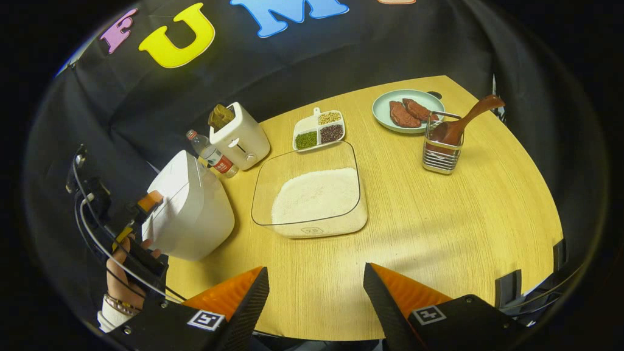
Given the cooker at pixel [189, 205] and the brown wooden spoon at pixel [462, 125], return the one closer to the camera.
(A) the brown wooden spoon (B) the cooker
A
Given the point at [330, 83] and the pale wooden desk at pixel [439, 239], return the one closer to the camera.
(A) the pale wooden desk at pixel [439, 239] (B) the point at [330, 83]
A
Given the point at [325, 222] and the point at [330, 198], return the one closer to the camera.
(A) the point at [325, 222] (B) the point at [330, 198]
A
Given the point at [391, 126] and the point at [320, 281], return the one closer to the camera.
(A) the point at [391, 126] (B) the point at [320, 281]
B
